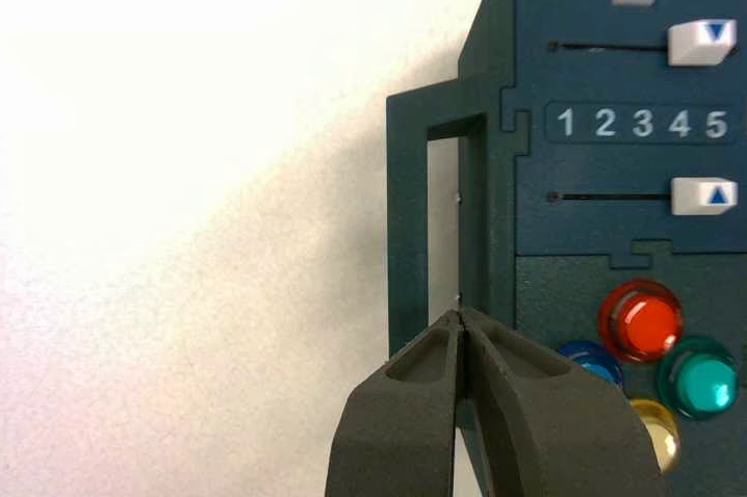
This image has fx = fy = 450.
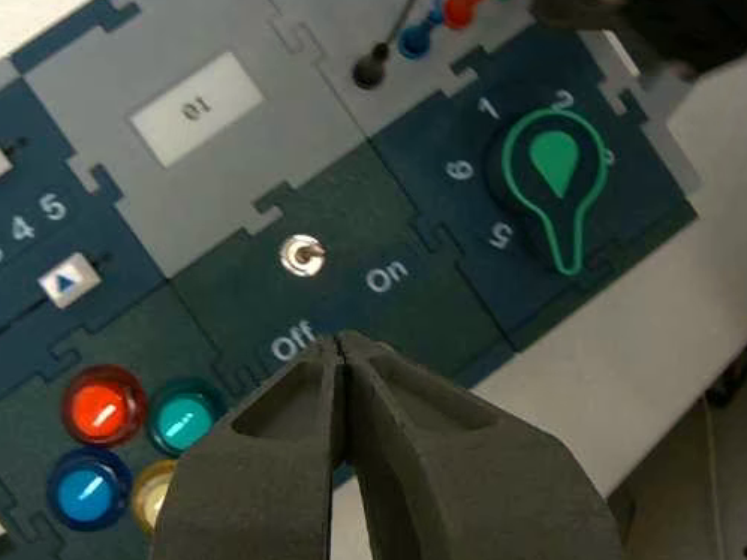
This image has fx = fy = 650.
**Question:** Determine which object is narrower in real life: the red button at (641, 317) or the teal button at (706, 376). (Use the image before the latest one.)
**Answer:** The teal button

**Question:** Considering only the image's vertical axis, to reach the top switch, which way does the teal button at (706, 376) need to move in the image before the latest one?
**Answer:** Up

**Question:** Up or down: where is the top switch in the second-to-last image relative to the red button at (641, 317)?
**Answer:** Up

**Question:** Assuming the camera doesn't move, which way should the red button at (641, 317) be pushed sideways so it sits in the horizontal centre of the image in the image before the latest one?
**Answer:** Left

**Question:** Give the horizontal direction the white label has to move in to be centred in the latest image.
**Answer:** Right

